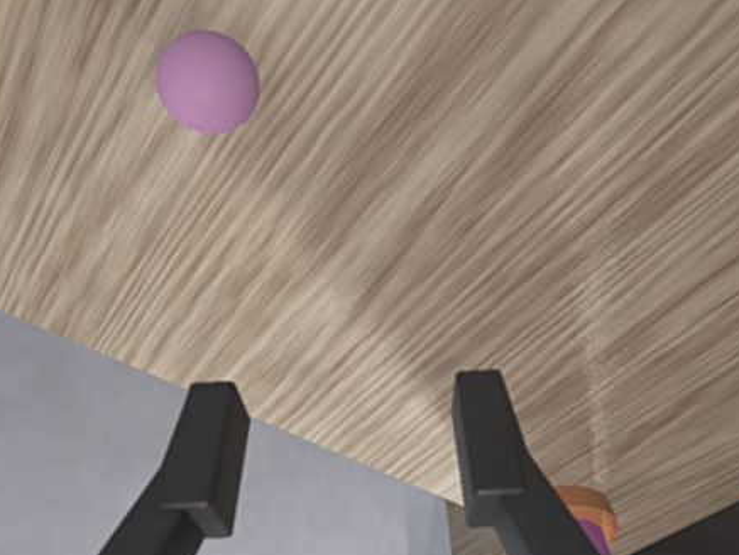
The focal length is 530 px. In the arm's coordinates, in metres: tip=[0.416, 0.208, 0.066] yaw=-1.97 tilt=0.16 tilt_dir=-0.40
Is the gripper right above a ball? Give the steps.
Ball: pixel (207, 82)
Going straight down, the gripper lands at: (358, 140)
Error right in the image: about -0.052 m
Error up in the image: about 0.042 m
Image right, in the arm's axes = (cos(yaw), sin(yaw)) = (cos(-1.97), sin(-1.97)) = (-0.389, -0.921)
Image up, in the arm's axes = (-sin(yaw), cos(yaw)) = (0.921, -0.389)
Move = error right * image right + error up * image up = -0.052 * (-0.389, -0.921) + 0.042 * (0.921, -0.389) = (0.059, 0.032) m
New position = tip + move = (0.416, 0.208) + (0.059, 0.032) = (0.475, 0.240) m
Length of the move = sqrt(0.059^2 + 0.032^2) = 0.067 m
Lined up (within 0.02 m)? 0.067 >= 0.02, so no
